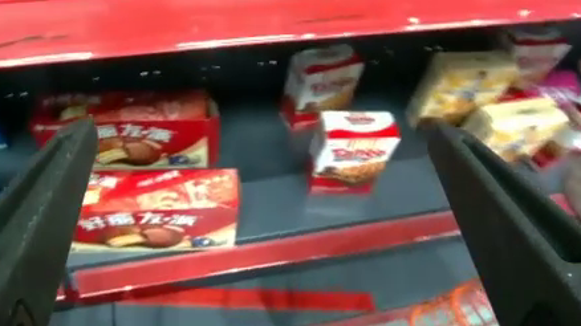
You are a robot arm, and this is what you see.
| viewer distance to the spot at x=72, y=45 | 0.237m |
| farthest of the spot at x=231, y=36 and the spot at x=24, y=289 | the spot at x=231, y=36 |
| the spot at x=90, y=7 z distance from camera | 0.230m |
